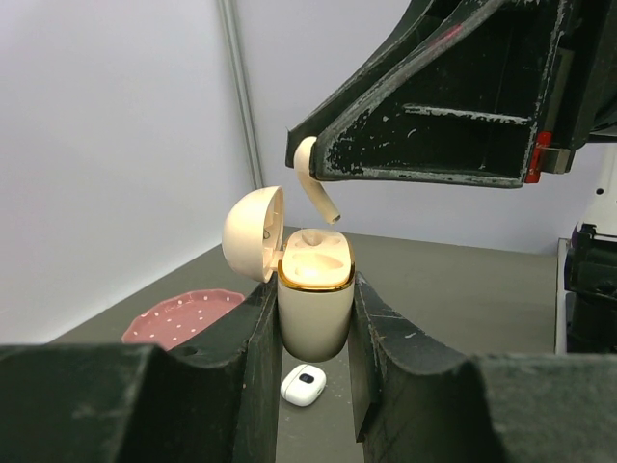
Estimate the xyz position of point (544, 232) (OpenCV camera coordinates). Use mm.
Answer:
(454, 2, 734)

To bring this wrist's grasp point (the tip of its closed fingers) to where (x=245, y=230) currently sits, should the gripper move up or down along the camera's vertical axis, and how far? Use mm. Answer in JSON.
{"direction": "up", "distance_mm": 20}

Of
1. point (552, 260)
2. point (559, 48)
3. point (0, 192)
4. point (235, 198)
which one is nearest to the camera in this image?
point (559, 48)

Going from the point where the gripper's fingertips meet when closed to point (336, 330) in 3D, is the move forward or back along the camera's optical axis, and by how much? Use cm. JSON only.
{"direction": "back", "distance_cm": 4.4}

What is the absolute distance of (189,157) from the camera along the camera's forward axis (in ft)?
2.827

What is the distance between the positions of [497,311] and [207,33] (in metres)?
0.837

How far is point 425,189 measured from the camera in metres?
0.821

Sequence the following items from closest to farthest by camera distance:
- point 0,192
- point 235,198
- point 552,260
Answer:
point 0,192 < point 552,260 < point 235,198

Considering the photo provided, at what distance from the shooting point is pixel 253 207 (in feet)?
0.354

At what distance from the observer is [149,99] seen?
761 millimetres

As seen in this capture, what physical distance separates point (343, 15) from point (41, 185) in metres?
0.652

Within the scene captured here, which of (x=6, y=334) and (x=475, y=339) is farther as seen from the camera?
(x=6, y=334)

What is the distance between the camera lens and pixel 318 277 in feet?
0.340

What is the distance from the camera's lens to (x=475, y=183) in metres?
0.134

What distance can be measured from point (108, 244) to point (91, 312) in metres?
0.130

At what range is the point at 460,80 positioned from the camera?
5.07 inches

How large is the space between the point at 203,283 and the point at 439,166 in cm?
67.5

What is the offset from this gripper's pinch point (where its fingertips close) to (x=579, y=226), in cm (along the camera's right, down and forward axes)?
(29.5, -2.6, 26.5)

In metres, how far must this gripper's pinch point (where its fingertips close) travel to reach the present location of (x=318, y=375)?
0.333

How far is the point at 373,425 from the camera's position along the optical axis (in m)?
0.072

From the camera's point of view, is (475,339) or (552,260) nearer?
(475,339)

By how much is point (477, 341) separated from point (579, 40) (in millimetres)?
443

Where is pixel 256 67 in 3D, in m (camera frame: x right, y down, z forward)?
(-0.140, -0.409, 0.929)

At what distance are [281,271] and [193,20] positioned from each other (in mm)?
904

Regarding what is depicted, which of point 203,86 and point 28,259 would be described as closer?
point 28,259

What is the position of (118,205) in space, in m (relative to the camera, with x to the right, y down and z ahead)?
(-0.380, -0.051, 0.727)

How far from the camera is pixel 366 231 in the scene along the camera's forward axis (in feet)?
3.064
